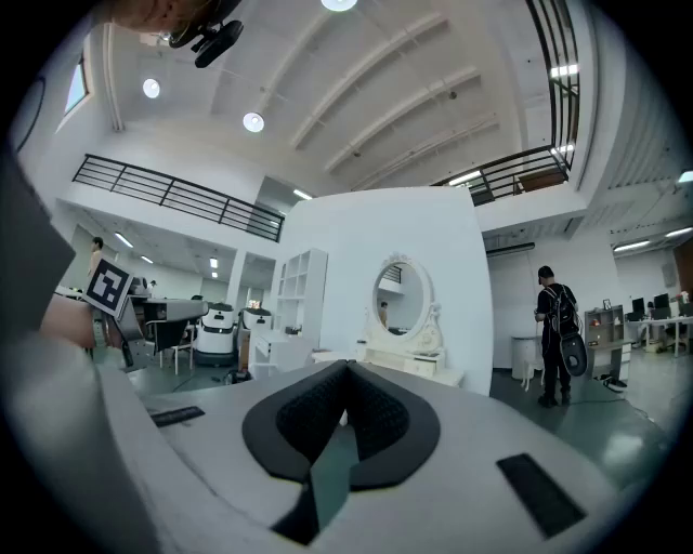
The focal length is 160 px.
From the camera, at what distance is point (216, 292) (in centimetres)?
525.7

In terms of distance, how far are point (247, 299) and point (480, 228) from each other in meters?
6.198

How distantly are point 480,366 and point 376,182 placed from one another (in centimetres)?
604.0

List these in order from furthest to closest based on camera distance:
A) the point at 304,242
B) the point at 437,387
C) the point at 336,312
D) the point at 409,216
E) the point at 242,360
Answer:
the point at 304,242, the point at 242,360, the point at 336,312, the point at 409,216, the point at 437,387

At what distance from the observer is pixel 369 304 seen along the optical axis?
4.559 feet

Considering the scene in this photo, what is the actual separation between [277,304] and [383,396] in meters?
2.669

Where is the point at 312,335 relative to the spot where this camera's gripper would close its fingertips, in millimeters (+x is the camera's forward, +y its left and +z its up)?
(1712, 390, -639)

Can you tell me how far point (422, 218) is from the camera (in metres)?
1.231

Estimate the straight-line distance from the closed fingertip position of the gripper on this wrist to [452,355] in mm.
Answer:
1096

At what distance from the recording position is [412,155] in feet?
13.743

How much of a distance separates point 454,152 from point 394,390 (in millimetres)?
6402

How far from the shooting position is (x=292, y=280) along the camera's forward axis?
2.211 metres

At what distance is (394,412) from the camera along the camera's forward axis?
0.201ft

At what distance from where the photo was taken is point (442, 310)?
97.8 cm

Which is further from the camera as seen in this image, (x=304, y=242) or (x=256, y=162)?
(x=256, y=162)

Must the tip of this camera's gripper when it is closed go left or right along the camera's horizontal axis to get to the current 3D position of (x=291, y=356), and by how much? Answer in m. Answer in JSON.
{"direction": "left", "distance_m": 0.489}

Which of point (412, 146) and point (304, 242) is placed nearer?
point (304, 242)

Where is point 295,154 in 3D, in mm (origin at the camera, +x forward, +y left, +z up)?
(4747, 1782, 4256)

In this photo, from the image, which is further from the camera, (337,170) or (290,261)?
(337,170)

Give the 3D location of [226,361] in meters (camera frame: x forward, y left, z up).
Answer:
(2.119, 1.936, -1.383)

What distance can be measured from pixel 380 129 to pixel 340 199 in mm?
3533

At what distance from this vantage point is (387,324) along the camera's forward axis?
4.216 ft

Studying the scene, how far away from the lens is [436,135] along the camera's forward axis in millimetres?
3554

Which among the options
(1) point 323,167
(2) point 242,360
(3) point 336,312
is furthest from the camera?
(1) point 323,167

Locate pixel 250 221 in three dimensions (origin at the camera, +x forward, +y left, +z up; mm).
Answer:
(3676, 2425, 1407)

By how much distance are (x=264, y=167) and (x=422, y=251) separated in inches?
212.90

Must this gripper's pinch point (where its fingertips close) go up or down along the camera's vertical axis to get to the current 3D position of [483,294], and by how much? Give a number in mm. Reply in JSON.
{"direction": "down", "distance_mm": 57}
